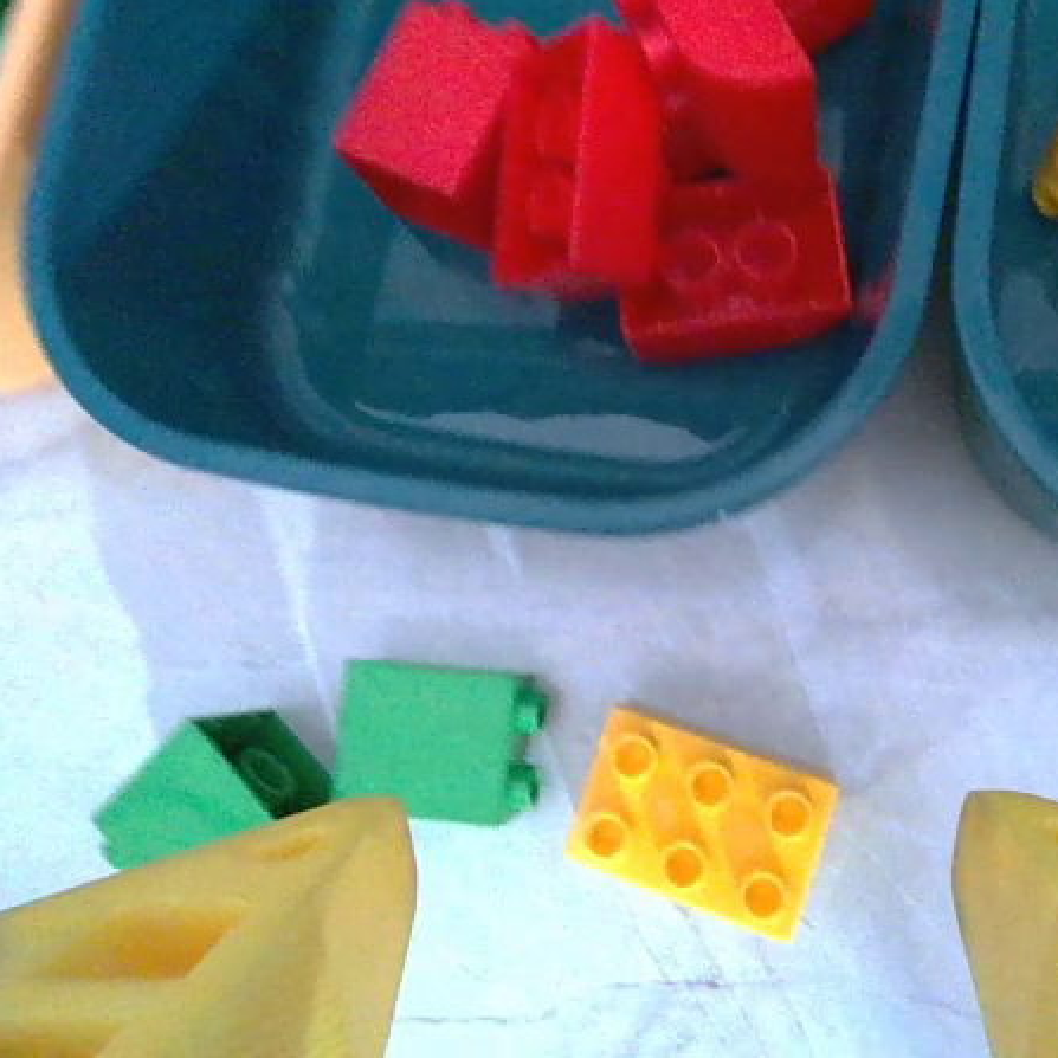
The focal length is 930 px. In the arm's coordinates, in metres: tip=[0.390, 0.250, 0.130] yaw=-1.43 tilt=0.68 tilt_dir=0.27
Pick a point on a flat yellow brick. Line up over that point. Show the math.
Flat yellow brick: at (701, 817)
Spot straight below the gripper: (728, 772)
Offset right in the picture ~ -0.005 m
Offset up in the picture ~ -0.008 m
Picture right, in the arm's axes = (cos(yaw), sin(yaw)) = (cos(-1.43), sin(-1.43)) = (0.140, -0.990)
Picture up, in the arm's axes = (-sin(yaw), cos(yaw)) = (0.990, 0.140)
Move = offset right * picture right + offset up * picture up = -0.005 * (0.140, -0.990) + (-0.008) * (0.990, 0.140) = (-0.009, 0.004) m
Target = tip + move = (0.390, 0.250) + (-0.009, 0.004) = (0.381, 0.254) m
Distance to move = sqrt((-0.009)**2 + 0.004**2) = 0.010 m
Already lined up (within 0.02 m)? 0.010 < 0.02, so yes
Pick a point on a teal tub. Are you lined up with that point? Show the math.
Teal tub: at (133, 323)
Spot straight below the gripper: (728, 772)
Offset right in the picture ~ -0.114 m
Offset up in the picture ~ 0.088 m
Picture right, in the arm's axes = (cos(yaw), sin(yaw)) = (cos(-1.43), sin(-1.43)) = (0.140, -0.990)
Picture up, in the arm's axes = (-sin(yaw), cos(yaw)) = (0.990, 0.140)
Move = offset right * picture right + offset up * picture up = -0.114 * (0.140, -0.990) + 0.088 * (0.990, 0.140) = (0.071, 0.125) m
Target = tip + move = (0.390, 0.250) + (0.071, 0.125) = (0.461, 0.375) m
Distance to move = sqrt(0.071**2 + 0.125**2) = 0.144 m
Lined up (within 0.02 m)? 0.144 >= 0.02, so no
